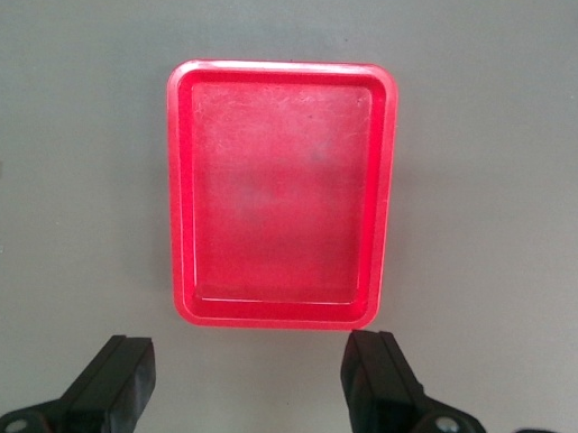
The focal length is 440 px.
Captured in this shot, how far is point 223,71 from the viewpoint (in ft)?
1.624

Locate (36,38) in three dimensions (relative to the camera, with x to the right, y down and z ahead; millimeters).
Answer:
(-301, -212, 501)

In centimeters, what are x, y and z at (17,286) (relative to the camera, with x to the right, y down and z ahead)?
(-37.2, 9.6, 58.4)

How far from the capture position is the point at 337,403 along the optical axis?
633mm

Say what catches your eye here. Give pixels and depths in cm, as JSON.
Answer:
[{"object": "red tray", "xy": [284, 194], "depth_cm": 55.2}]

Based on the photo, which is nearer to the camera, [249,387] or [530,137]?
[530,137]

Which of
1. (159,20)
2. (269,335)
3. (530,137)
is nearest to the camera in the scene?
(159,20)

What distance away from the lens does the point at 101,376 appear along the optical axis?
0.551 feet

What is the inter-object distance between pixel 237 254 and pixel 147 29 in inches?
11.65

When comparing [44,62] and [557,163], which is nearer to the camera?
[44,62]

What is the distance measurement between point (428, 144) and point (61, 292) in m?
0.522

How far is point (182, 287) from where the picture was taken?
0.558m

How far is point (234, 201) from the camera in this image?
0.555 m

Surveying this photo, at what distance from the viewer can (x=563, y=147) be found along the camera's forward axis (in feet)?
1.760

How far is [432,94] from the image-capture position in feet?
1.706

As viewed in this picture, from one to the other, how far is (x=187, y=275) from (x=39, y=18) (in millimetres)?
357

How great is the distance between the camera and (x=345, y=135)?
0.533 meters

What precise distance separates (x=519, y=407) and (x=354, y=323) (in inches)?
11.35
